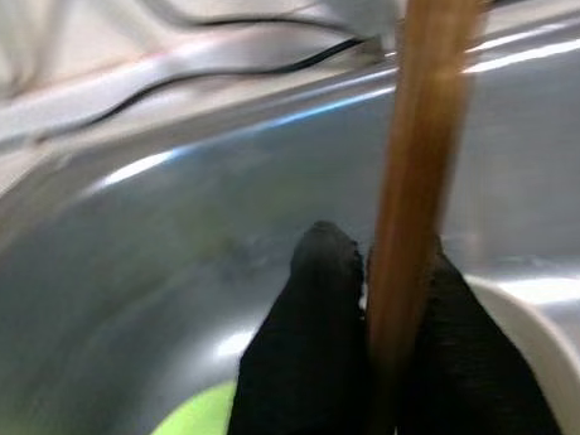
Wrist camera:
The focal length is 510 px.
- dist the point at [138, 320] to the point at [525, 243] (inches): 10.7
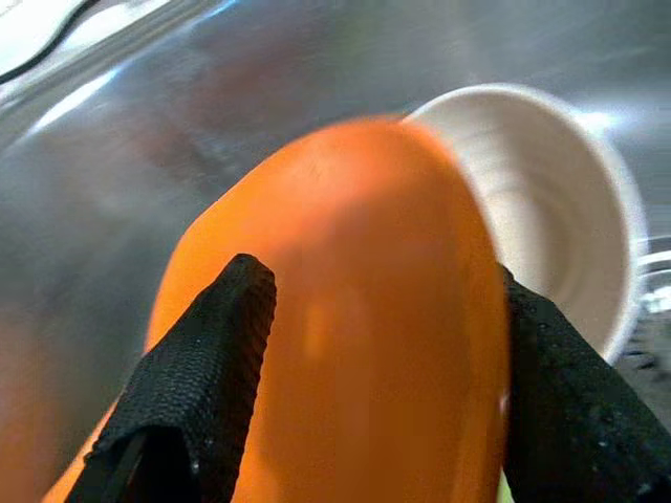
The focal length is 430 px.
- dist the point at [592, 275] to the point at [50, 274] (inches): 13.3
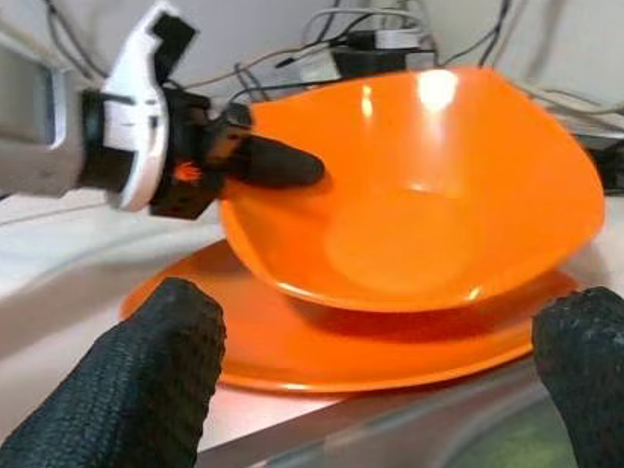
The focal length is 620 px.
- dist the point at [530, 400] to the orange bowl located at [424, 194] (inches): 6.2
